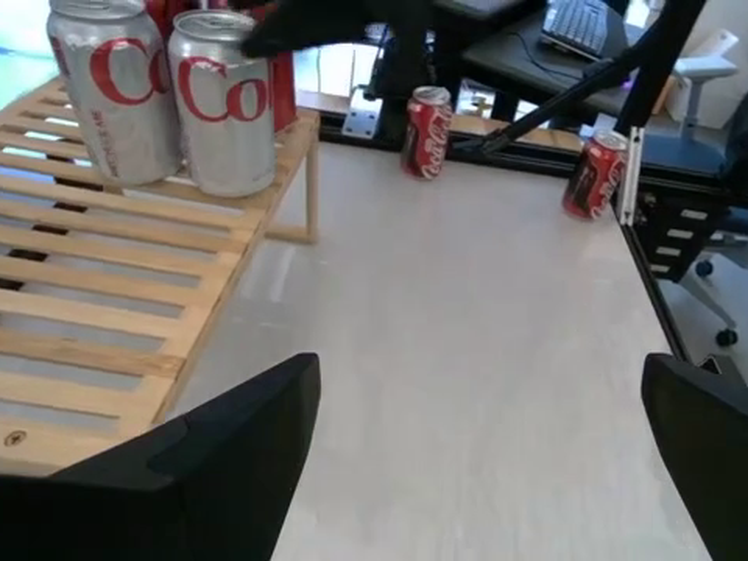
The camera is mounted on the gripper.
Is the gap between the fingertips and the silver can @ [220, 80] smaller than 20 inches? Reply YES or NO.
YES

